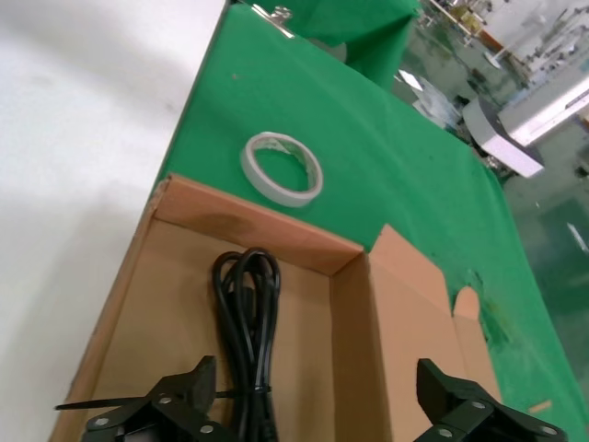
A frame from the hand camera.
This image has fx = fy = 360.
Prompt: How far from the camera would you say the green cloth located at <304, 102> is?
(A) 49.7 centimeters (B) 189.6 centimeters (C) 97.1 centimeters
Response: (A) 49.7 centimeters

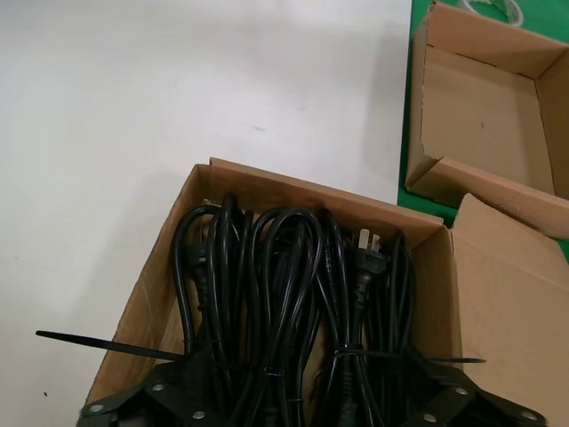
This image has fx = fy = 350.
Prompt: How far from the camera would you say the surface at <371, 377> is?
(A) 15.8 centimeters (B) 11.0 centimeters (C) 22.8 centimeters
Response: (C) 22.8 centimeters

